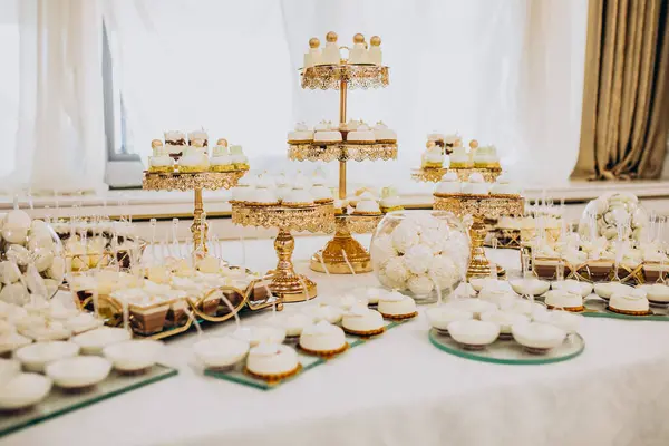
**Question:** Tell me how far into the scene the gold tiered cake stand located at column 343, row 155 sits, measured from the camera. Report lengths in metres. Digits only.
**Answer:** 2.180

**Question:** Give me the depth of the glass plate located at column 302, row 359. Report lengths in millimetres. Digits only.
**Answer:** 1563

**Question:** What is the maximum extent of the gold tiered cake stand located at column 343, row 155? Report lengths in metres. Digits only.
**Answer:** 0.484

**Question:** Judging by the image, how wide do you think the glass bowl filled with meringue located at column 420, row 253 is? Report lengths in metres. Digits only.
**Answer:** 0.187

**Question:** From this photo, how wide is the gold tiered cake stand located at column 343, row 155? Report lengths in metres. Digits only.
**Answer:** 0.237

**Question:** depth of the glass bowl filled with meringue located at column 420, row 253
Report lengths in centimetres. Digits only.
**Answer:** 184.1

